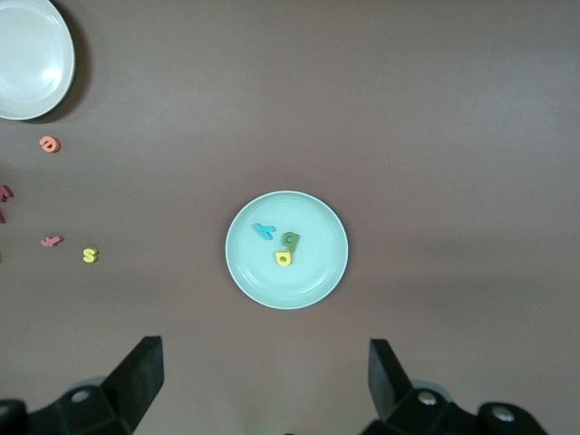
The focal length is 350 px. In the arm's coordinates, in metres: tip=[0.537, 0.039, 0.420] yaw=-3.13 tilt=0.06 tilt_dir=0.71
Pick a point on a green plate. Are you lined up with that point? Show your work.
Green plate: at (317, 273)
Going straight down, the gripper lands at: (294, 216)
Gap right in the picture ≈ 0.037 m
Gap up in the picture ≈ -0.097 m
Picture right, in the arm's axes = (cos(yaw), sin(yaw)) = (cos(-3.13), sin(-3.13)) = (-1.000, -0.012)
Picture up, in the arm's axes = (-sin(yaw), cos(yaw)) = (0.012, -1.000)
Move = gap right × picture right + gap up × picture up = 0.037 × (-1.000, -0.012) + (-0.097) × (0.012, -1.000) = (-0.038, 0.097) m
Target = tip + move = (0.537, 0.039) + (-0.038, 0.097) = (0.499, 0.136) m
Distance to move = √((-0.038)² + 0.097²) = 0.104 m
Lined up (within 0.02 m)? 0.104 ≥ 0.02, so no
